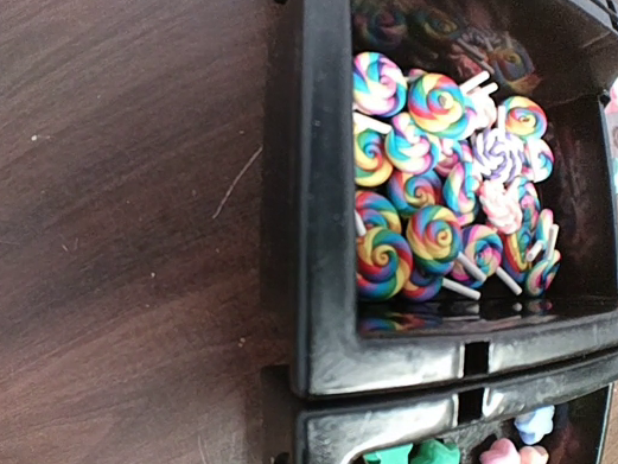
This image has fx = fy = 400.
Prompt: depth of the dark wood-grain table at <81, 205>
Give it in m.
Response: Maybe 0.161 metres.

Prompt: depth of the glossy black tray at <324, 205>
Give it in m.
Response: Maybe 0.066 metres.

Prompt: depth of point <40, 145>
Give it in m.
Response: Maybe 0.158 metres.

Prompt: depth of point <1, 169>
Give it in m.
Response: Maybe 0.154 metres.

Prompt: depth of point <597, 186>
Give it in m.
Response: Maybe 0.154 metres.

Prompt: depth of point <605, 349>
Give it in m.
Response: Maybe 0.087 metres.

